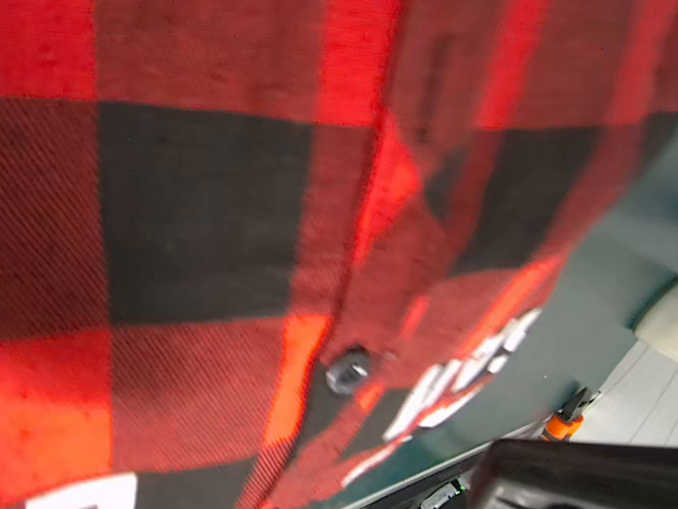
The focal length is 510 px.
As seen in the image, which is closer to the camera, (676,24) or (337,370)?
(337,370)

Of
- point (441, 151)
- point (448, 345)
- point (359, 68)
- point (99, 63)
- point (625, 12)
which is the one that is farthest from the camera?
point (448, 345)

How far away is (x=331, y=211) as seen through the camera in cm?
11.0

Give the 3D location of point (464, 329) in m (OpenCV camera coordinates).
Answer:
(0.035, 0.021, 0.170)

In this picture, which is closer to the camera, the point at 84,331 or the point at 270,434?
the point at 84,331

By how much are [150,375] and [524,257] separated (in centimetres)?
11.4

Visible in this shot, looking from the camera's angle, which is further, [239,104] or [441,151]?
[441,151]

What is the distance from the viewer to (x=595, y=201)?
7.13 inches

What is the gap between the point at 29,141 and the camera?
6.8 centimetres

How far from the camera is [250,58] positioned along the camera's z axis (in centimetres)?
8.3

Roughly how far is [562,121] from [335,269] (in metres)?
0.067

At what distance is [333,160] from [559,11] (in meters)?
0.057

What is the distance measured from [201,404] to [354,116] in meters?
0.068

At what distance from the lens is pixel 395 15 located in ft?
0.312

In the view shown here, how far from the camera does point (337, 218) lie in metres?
0.112

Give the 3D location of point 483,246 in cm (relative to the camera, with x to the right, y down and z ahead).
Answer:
(3.5, -0.2, 15.0)

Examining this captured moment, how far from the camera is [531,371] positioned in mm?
454

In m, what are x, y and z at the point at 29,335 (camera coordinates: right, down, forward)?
(-0.055, 0.014, 0.081)

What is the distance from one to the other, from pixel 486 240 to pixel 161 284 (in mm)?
90

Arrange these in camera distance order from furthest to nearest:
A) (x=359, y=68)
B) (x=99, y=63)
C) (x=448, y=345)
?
(x=448, y=345), (x=359, y=68), (x=99, y=63)

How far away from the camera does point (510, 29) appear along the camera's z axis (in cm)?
11.6

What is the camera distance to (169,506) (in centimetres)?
12.8

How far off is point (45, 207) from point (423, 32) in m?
0.073
